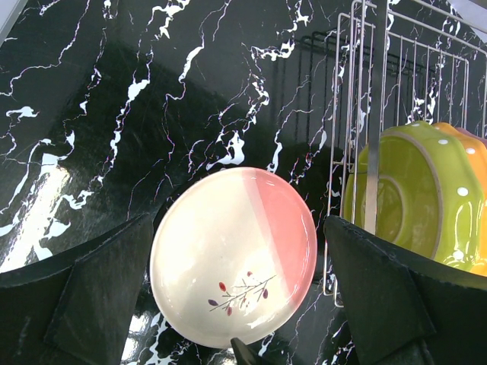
Side to side, the width of the pink plate seen at column 233, row 254 is about 0.207 metres.
Comparing how far the lime-green plate seen at column 430, row 194 and the pink plate seen at column 233, row 254 are from the camera, the farther is the pink plate.
